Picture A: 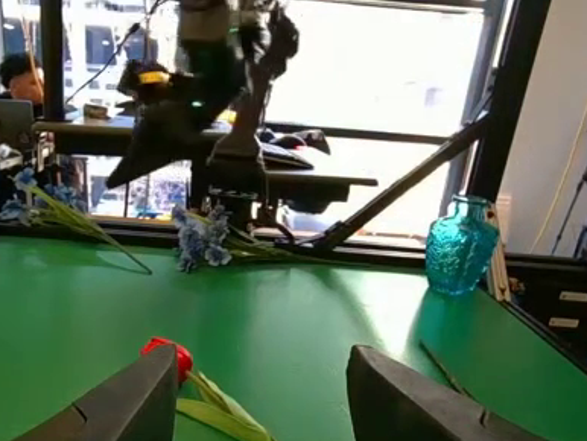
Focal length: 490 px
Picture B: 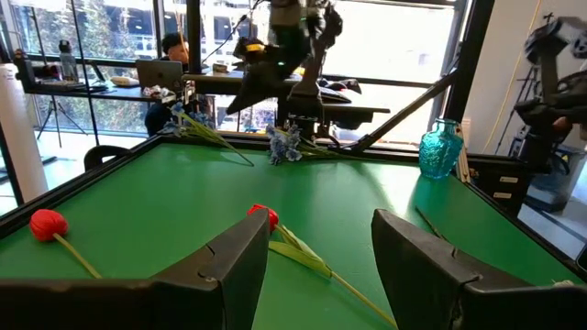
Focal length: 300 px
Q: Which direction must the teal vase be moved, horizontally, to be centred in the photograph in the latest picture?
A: Left
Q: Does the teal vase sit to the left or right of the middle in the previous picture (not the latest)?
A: Right
